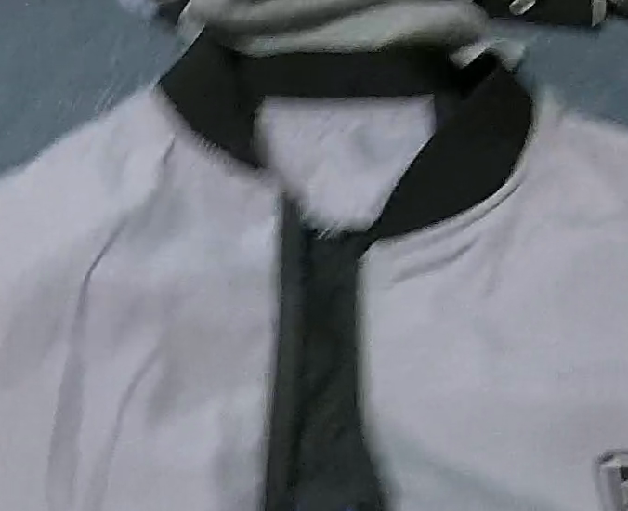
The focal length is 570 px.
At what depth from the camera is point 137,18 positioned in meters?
0.480

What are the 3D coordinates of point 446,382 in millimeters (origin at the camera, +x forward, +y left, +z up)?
(197, -47, -44)

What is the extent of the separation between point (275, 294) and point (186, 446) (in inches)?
2.71

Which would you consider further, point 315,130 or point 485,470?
point 315,130

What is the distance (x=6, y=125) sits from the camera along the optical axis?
1.257 feet

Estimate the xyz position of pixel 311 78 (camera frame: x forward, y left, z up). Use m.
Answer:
(0.302, 0.001, 0.097)

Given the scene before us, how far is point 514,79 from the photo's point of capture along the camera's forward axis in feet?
0.875

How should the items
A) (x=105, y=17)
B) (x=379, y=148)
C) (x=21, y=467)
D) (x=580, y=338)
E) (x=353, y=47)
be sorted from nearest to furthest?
(x=21, y=467) < (x=580, y=338) < (x=379, y=148) < (x=353, y=47) < (x=105, y=17)

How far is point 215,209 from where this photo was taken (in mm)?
244

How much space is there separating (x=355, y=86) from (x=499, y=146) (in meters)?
0.089

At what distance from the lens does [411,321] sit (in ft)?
0.706

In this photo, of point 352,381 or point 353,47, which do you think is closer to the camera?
point 352,381

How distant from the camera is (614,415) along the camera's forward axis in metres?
0.177

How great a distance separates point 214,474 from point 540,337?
5.10 inches

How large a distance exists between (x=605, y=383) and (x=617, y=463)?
3.2cm

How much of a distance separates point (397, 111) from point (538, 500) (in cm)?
20.4

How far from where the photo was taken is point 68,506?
0.168 metres

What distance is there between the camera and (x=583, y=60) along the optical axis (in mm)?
364

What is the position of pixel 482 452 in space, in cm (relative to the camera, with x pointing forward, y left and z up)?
(17.7, -5.7, -6.5)

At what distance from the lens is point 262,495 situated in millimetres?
171

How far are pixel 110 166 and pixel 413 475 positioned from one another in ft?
0.596

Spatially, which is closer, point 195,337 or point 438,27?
point 195,337

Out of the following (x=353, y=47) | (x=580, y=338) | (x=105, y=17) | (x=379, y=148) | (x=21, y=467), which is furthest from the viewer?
(x=105, y=17)
